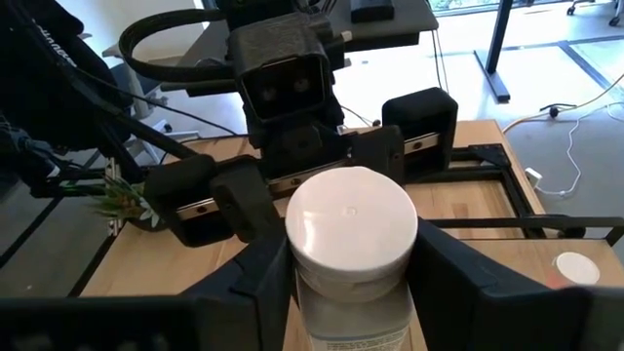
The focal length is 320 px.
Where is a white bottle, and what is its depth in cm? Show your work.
Pixel: (352, 218)
Edge pixels: (296, 258), (408, 258)
Size in pixels = 408 - 296 = 112 px
True size ≈ 3.0 cm
Depth = focal length · true size / size in pixels = 320 · 3.0 / 112 = 8.6 cm
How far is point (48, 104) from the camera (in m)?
0.527
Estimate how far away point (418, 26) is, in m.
0.776
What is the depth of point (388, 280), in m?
0.088
